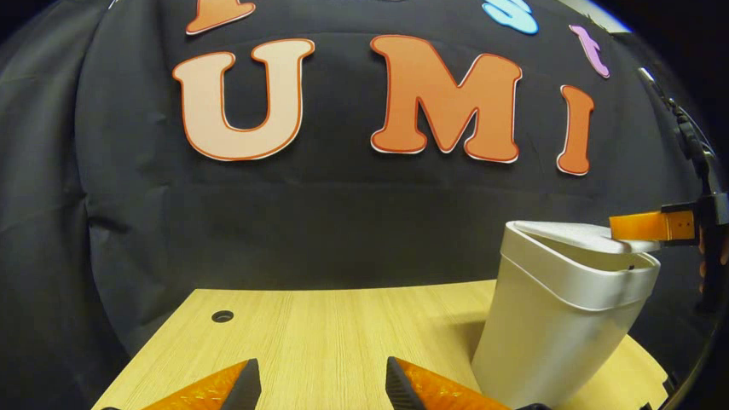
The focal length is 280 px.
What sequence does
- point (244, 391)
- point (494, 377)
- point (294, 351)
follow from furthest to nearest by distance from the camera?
point (294, 351), point (494, 377), point (244, 391)

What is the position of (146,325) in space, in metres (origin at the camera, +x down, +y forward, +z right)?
(0.322, 0.452, -0.539)

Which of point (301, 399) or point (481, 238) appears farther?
point (481, 238)

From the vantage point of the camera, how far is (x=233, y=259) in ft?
1.95

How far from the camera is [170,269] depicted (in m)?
0.56

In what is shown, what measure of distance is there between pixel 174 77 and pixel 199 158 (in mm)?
233

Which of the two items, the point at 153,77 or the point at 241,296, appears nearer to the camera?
the point at 153,77

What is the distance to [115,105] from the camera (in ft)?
1.21

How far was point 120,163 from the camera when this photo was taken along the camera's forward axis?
0.41m

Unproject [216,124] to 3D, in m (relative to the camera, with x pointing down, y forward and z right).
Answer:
(-0.205, 0.487, -0.293)

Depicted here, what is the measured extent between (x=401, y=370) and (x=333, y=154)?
493 mm

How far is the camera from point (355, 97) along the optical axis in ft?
1.71

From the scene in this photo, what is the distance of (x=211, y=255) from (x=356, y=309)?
0.39 metres

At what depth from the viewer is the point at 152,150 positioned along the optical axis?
46.7 cm

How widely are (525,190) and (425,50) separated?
17.74 inches

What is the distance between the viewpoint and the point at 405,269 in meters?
0.67

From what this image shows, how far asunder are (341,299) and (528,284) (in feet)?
1.54

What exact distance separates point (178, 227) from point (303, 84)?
466mm

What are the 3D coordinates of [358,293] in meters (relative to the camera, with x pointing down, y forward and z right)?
(0.259, 0.671, -0.011)

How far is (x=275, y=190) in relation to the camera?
558 millimetres

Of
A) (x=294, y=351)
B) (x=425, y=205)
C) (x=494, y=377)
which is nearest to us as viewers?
(x=494, y=377)

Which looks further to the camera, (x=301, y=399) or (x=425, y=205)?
(x=425, y=205)

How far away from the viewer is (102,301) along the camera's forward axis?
1.151 ft
